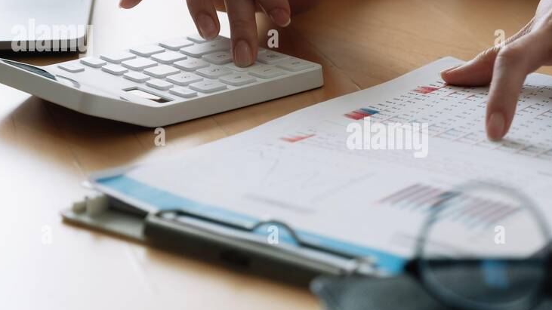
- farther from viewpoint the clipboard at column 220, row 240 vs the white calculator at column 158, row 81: the white calculator
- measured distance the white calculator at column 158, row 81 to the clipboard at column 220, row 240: 196 mm
